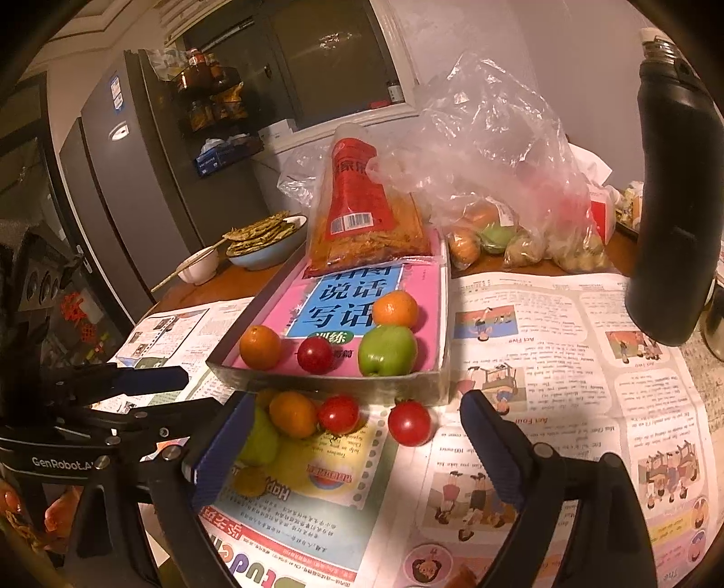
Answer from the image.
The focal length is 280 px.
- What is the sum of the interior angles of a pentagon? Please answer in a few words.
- 540 degrees
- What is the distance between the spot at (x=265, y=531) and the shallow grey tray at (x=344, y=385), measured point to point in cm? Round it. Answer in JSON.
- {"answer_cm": 12}
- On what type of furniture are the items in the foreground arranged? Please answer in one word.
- Table
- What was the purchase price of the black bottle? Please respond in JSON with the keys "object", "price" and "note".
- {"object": "black bottle", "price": null, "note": "The price cannot be determined from the photo."}
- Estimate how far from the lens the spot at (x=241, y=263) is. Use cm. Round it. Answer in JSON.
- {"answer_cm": 50}
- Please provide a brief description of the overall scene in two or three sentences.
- A table covered with printed paper holds a shallow box containing a pink book, several small round fruits or vegetables and a red food package. Bowls, clear plastic bags of produce and a tall black bottle stand around it, with a grey refrigerator and a window in the background. The dark jaws of a gripper extend into the foreground.
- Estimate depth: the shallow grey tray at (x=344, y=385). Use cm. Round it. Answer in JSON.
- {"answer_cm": 19}
